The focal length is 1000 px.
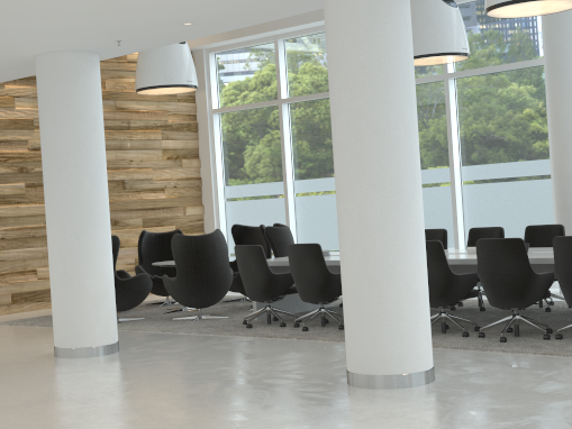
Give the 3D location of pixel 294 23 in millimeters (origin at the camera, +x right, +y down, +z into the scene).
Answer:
(140, -3121, 16281)

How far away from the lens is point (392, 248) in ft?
24.3

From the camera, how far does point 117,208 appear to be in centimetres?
1660

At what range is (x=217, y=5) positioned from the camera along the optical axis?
824 centimetres

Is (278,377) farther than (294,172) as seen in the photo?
No

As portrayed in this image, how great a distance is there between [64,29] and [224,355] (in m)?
3.39

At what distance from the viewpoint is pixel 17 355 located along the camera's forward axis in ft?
34.1

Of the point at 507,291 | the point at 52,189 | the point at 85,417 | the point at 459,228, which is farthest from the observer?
the point at 459,228

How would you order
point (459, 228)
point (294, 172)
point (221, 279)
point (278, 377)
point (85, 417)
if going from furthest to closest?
1. point (294, 172)
2. point (459, 228)
3. point (221, 279)
4. point (278, 377)
5. point (85, 417)

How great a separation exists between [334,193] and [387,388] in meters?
9.35

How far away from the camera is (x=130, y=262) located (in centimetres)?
1679

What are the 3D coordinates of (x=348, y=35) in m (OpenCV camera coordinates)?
(0.46, -1.33, 7.45)

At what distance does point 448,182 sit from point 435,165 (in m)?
0.35

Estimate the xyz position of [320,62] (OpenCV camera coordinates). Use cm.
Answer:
(57, -254, 1667)

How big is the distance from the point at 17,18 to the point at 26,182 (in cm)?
753

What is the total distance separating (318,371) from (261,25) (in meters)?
9.48

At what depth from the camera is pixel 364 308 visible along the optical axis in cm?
748

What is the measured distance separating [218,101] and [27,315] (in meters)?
5.51

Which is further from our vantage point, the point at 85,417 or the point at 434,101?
the point at 434,101

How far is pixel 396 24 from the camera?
7.45 metres

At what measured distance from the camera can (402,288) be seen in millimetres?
7439

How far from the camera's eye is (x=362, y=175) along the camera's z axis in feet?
24.4

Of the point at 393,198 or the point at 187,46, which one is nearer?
the point at 393,198
